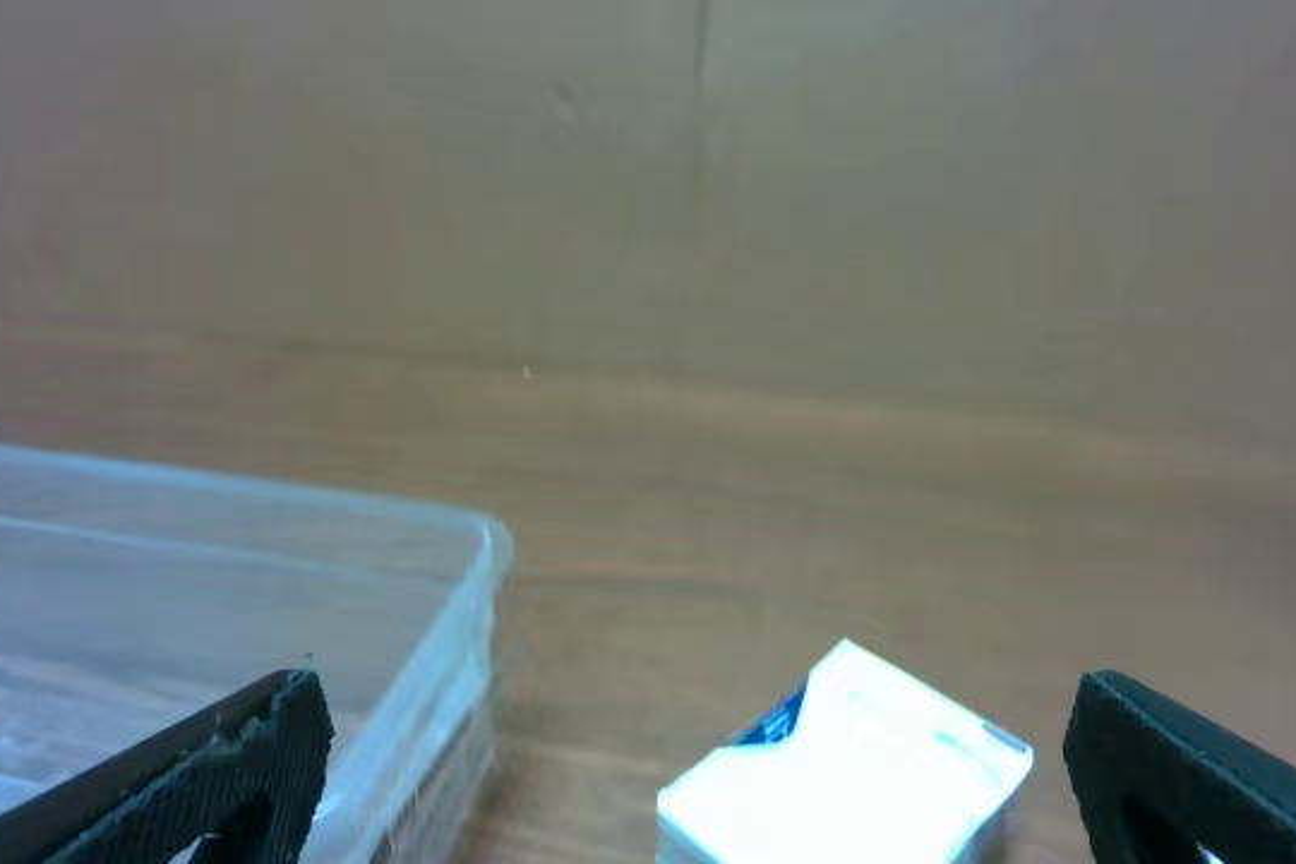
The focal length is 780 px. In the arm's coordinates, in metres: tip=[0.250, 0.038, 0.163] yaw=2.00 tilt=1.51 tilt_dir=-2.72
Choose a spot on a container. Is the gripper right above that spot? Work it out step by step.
Container: pixel (135, 584)
Going straight down, the gripper lands: below the picture
Error right in the picture ≈ -0.233 m
Error up in the picture ≈ 0.191 m
Picture right, in the arm's axes = (cos(yaw), sin(yaw)) = (cos(2.00), sin(2.00)) = (-0.416, 0.909)
Picture up, in the arm's axes = (-sin(yaw), cos(yaw)) = (-0.909, -0.416)
Move = error right · picture right + error up · picture up = -0.233 · (-0.416, 0.909) + 0.191 · (-0.909, -0.416) = (-0.077, -0.291) m
Goal = tip + move = (0.250, 0.038) + (-0.077, -0.291) = (0.173, -0.253) m
Length of the move = √((-0.077)² + (-0.291)²) = 0.301 m
Lined up (within 0.02 m)? 0.301 ≥ 0.02, so no
